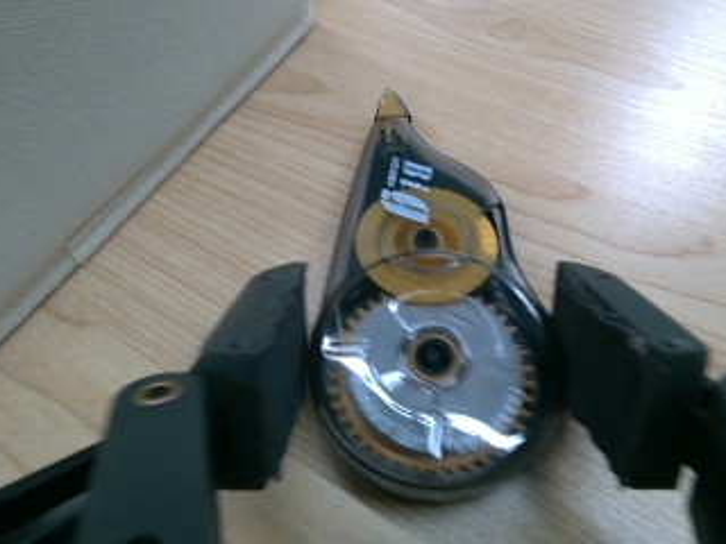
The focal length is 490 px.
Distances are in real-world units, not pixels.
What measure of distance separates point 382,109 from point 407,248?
6.2 centimetres

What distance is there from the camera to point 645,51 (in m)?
0.16

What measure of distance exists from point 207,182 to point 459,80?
0.08m

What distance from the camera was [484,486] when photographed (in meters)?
0.07

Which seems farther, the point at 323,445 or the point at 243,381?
the point at 323,445

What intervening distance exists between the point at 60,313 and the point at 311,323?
0.06 metres

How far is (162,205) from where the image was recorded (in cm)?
13.4

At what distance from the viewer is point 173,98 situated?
13.0 cm

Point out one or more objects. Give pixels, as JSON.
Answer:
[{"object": "smoky clear correction tape dispenser", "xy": [425, 363]}]

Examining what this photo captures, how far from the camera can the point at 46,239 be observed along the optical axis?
0.371ft

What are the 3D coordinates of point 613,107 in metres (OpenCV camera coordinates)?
(0.077, -0.050, 0.146)

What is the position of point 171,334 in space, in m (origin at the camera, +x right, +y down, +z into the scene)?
(-0.043, 0.014, 0.114)

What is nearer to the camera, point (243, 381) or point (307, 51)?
point (243, 381)

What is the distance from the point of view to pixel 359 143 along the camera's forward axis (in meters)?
0.14

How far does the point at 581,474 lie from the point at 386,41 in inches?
5.63

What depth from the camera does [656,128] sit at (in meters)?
0.14

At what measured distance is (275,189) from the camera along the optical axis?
0.14 meters
